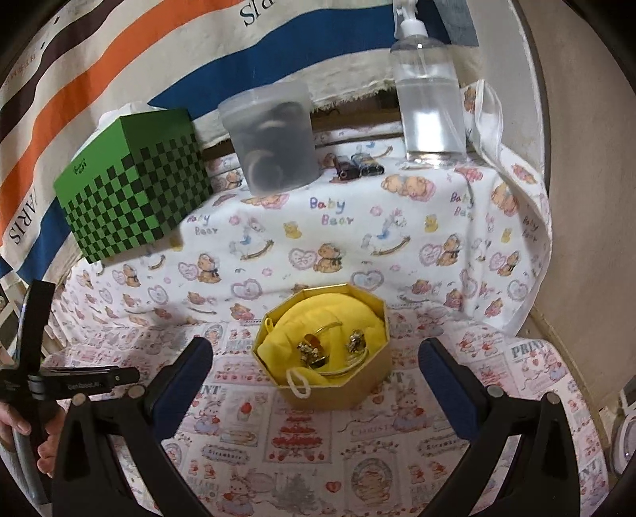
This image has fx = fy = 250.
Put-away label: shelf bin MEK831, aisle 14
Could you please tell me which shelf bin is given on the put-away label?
The shelf bin on the label is MEK831.
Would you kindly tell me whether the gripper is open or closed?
The gripper is open.
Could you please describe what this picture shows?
A gripper is reaching toward a surface covered in bear-print fabric, where an octagonal box with a yellow lining and jewelry sits near a green checkered box, a translucent tub and a clear pump bottle, with part of a person's hand at the left edge.
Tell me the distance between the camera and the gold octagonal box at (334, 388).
About 153 mm.
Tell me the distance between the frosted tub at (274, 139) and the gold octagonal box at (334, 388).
About 209 mm.
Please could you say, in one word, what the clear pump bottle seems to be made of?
Plastic
